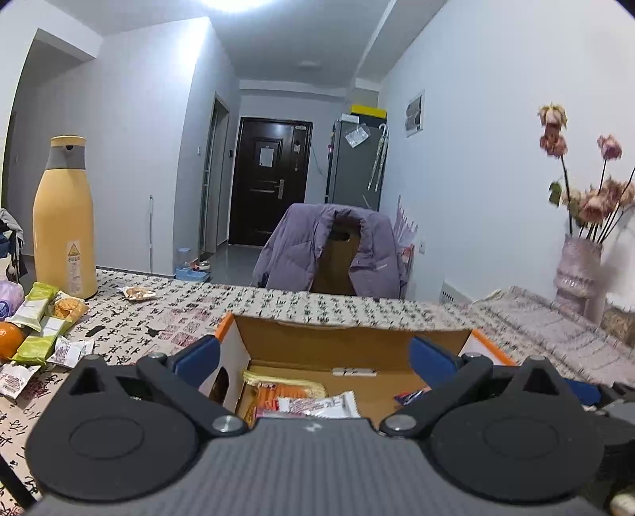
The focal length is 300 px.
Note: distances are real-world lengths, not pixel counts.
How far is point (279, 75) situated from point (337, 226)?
3.695 m

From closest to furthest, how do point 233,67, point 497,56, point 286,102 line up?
point 497,56 → point 233,67 → point 286,102

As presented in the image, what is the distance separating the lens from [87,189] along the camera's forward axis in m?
0.426

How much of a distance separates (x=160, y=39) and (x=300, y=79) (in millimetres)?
2300

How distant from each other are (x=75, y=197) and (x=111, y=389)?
522mm

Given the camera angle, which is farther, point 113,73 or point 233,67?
point 233,67

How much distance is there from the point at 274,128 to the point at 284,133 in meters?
0.185

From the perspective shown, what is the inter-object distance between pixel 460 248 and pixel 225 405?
1472mm

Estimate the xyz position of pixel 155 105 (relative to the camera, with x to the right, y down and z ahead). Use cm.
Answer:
(-149.7, -149.5, 219.6)

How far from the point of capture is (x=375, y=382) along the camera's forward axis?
0.353 meters

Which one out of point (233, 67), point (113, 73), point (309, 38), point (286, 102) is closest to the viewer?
point (113, 73)

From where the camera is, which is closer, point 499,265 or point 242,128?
point 499,265

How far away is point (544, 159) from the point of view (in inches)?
31.45

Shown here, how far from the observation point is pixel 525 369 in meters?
0.074

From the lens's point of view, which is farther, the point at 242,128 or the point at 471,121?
the point at 242,128

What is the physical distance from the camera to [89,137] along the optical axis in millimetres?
2157

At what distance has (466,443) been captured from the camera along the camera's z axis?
4.7 centimetres

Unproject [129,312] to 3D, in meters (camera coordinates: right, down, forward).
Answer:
(-0.322, 0.083, 0.438)

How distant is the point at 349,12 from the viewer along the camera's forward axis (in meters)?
1.974

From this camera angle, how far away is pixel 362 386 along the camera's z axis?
0.344 metres

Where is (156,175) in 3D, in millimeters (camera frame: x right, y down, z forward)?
(-1455, -820, 2364)

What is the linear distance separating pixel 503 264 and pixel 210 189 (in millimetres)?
3551

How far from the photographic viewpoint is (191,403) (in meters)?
0.065
